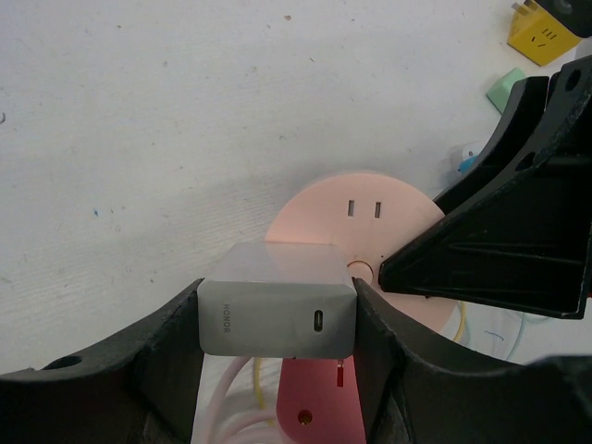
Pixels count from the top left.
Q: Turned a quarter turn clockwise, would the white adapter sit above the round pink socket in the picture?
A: yes
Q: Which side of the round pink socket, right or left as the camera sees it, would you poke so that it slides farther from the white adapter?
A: left
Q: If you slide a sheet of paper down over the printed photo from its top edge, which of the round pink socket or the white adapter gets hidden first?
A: the round pink socket
